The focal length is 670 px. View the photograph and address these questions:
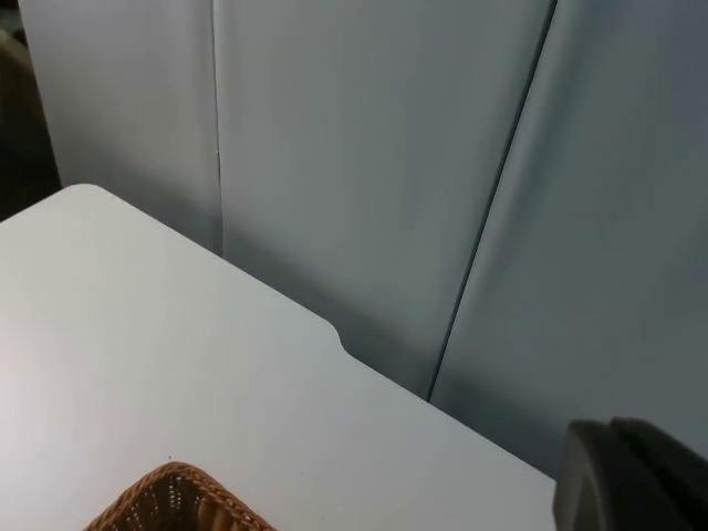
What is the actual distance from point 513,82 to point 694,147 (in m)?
0.158

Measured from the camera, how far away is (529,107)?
0.604 metres

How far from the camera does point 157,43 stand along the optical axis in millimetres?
891

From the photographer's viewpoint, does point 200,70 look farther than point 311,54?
Yes

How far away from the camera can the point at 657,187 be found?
573 mm

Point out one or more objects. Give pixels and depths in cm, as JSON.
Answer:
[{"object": "basket", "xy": [183, 503], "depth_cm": 68.6}]

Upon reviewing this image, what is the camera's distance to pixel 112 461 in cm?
73.0

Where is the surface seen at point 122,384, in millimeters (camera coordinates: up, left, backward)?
(-118, 272, -800)

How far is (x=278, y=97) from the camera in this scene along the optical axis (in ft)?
2.632

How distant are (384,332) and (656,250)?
396mm

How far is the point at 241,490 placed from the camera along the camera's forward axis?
2.378 feet

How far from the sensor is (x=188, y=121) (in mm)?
941

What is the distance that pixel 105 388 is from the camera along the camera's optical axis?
794mm

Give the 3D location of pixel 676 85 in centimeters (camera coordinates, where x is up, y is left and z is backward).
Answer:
(15.2, -24.7, -51.9)

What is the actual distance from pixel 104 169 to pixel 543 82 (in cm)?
81.3

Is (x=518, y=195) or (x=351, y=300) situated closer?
(x=518, y=195)

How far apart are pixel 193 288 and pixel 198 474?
325 mm

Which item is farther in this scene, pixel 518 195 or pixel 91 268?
pixel 91 268
